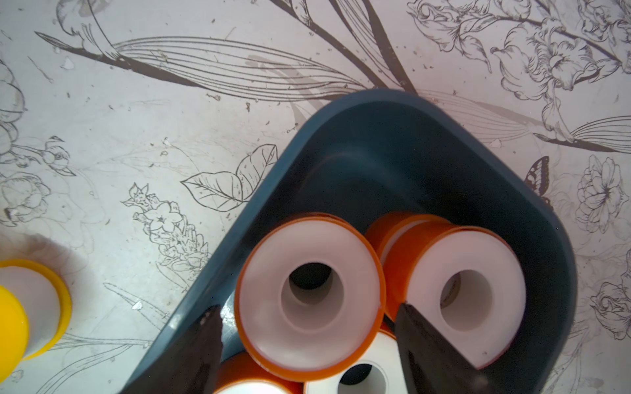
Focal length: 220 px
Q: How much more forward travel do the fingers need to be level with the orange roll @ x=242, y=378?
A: ~0.7 cm
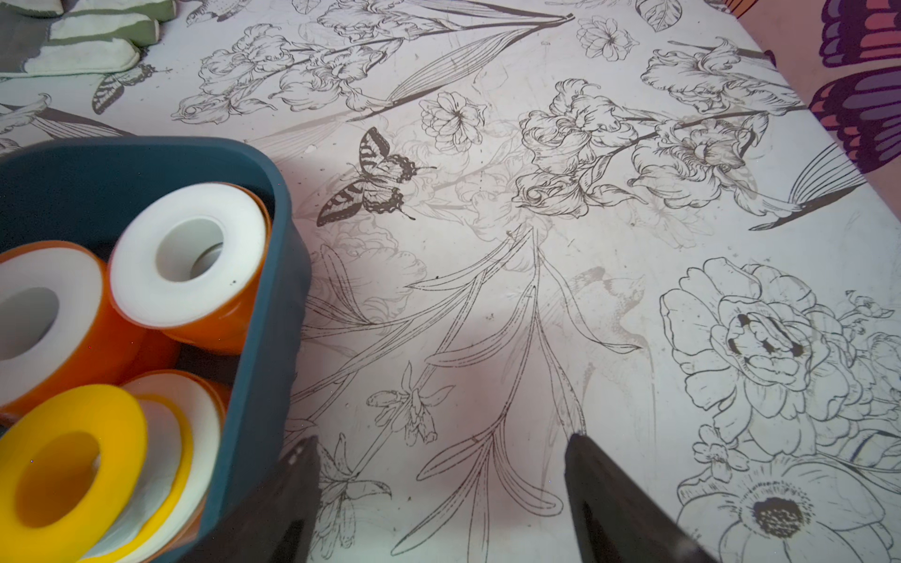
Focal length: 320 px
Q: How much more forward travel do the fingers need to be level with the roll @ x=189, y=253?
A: ~8.1 cm
